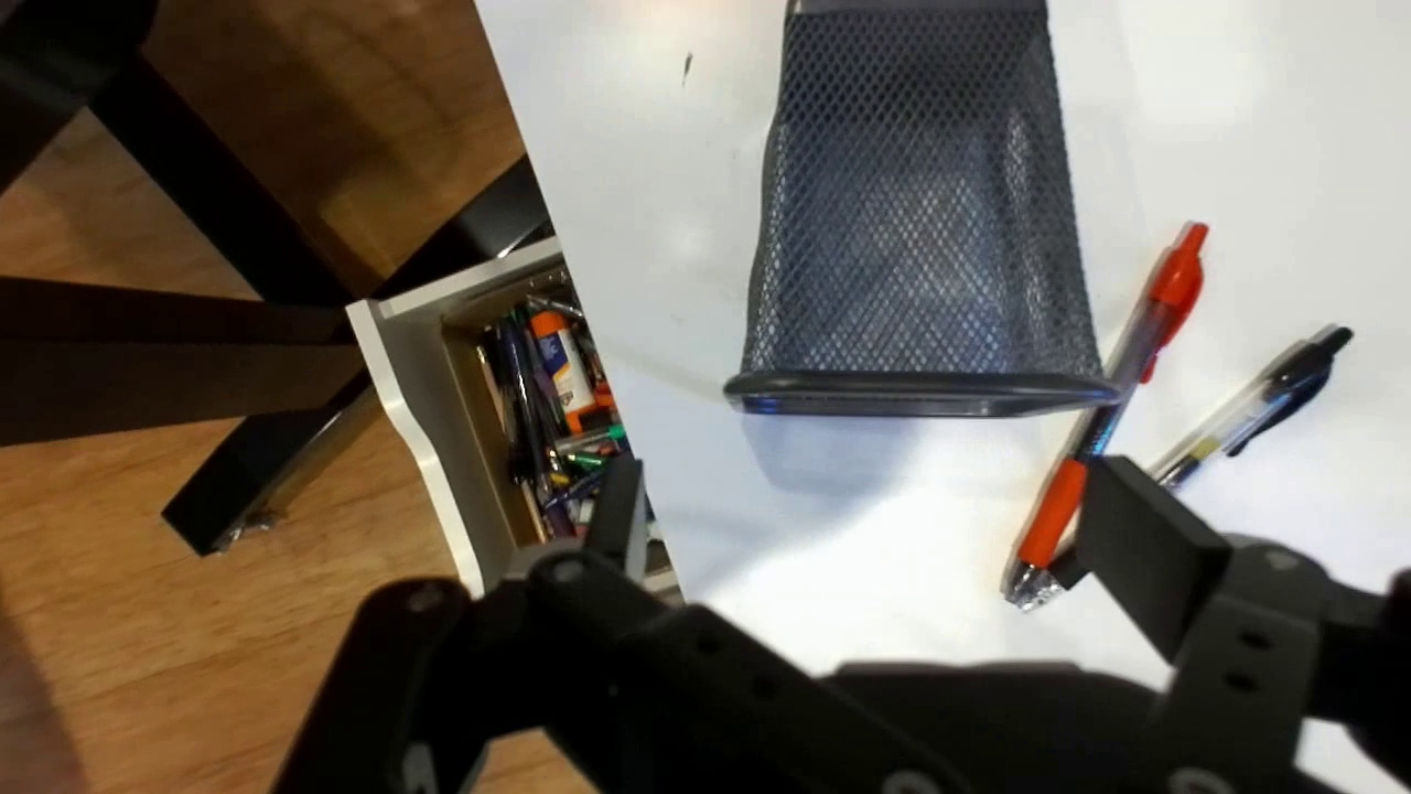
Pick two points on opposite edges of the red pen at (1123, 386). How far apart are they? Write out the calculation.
True size ~ 14.6 cm
Edge pixels: (1018, 604), (1203, 224)
Size in the image = sqrt((1203 - 1018)**2 + (604 - 224)**2) = 423 px
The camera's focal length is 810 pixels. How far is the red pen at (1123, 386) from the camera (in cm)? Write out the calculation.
Depth = focal length * true size / size in the image = 810 * 14.6 / 423 = 28.0 cm
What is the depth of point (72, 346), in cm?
48.4
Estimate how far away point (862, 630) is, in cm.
30.1
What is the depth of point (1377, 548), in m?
0.284
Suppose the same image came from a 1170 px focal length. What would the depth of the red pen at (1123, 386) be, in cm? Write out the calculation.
Depth = focal length * true size / size in the image = 1170 * 14.6 / 423 = 40.4 cm
